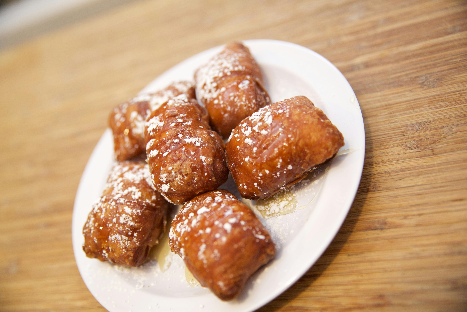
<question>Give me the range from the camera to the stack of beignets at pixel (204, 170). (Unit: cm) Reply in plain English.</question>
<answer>From the viewpoint of this photo, the stack of beignets at pixel (204, 170) is 17.9 cm away.</answer>
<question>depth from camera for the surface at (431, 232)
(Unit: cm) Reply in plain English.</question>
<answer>The camera is separated from the surface at (431, 232) by 15.1 cm.</answer>
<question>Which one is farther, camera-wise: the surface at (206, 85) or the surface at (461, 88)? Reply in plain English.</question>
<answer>Comparing the surface at (461, 88) and the surface at (206, 85), the more distant object is the surface at (206, 85).</answer>
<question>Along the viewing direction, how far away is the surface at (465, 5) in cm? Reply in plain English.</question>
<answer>The estimated depth of the surface at (465, 5) from the camera is 19.8 cm.</answer>
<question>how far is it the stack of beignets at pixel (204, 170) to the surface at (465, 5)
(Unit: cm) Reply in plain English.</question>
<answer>Between the stack of beignets at pixel (204, 170) and the surface at (465, 5), the distance is 18.4 cm.</answer>
